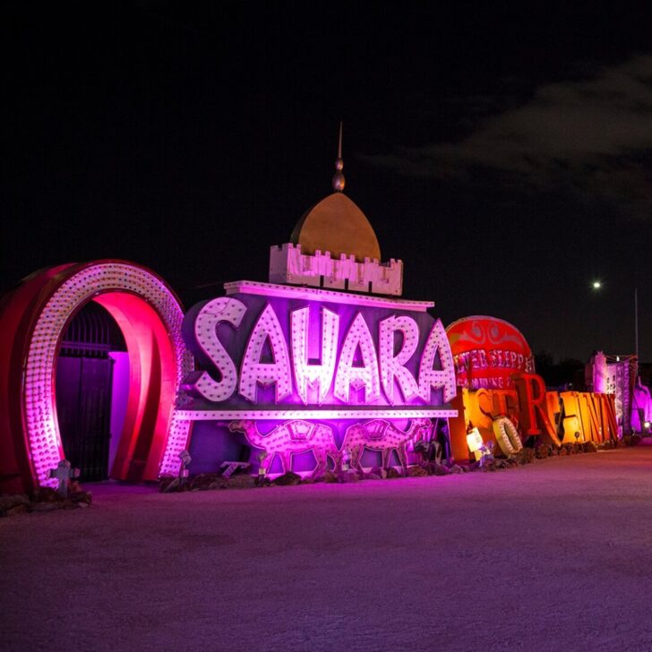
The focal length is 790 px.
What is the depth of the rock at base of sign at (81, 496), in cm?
1174.2
